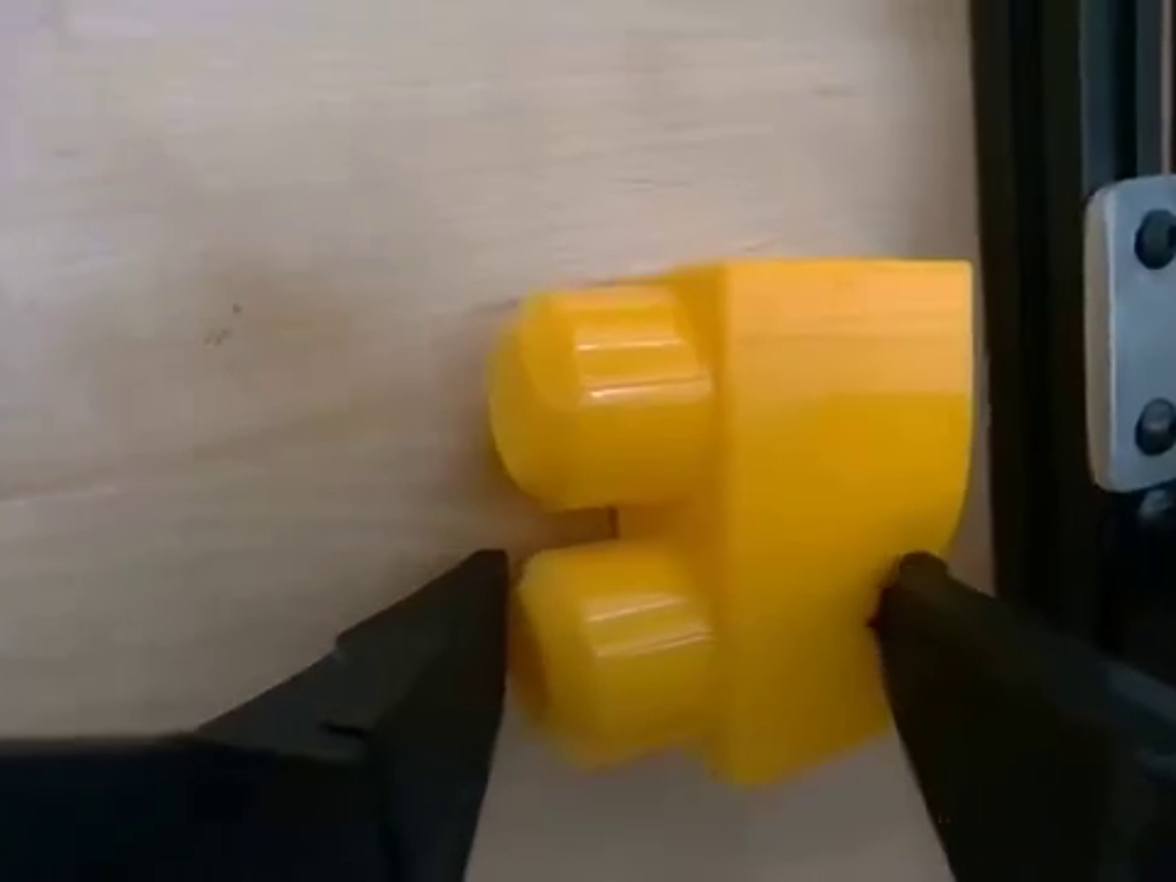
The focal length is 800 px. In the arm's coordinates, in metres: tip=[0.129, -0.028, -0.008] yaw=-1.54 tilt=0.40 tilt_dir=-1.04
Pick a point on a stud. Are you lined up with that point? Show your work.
Stud: pixel (579, 648)
Where the gripper would land: (703, 580)
Error right in the picture ≈ -0.022 m
Error up in the picture ≈ 0.000 m
Picture right, in the arm's axes = (cos(yaw), sin(yaw)) = (cos(-1.54), sin(-1.54)) = (0.031, -1.000)
Picture up, in the arm's axes = (-sin(yaw), cos(yaw)) = (1.000, 0.031)
Move = error right × picture right + error up × picture up = -0.022 × (0.031, -1.000) + 0.000 × (1.000, 0.031) = (-0.001, 0.022) m
New position = tip + move = (0.129, -0.028) + (-0.001, 0.022) = (0.128, -0.006) m
Length of the move = √((-0.001)² + 0.022²) = 0.022 m
Lined up (within 0.02 m)? 0.022 ≥ 0.02, so no
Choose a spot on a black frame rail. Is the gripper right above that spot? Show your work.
Black frame rail: pixel (1066, 246)
Where the gripper would land: (703, 580)
Error right in the picture ≈ 0.055 m
Error up in the picture ≈ 0.045 m
Picture right, in the arm's axes = (cos(yaw), sin(yaw)) = (cos(-1.54), sin(-1.54)) = (0.031, -1.000)
Picture up, in the arm's axes = (-sin(yaw), cos(yaw)) = (1.000, 0.031)
Move = error right × picture right + error up × picture up = 0.055 × (0.031, -1.000) + 0.045 × (1.000, 0.031) = (0.047, -0.054) m
New position = tip + move = (0.129, -0.028) + (0.047, -0.054) = (0.176, -0.082) m
Length of the move = √(0.047² + (-0.054)²) = 0.072 m
Lined up (within 0.02 m)? 0.072 ≥ 0.02, so no
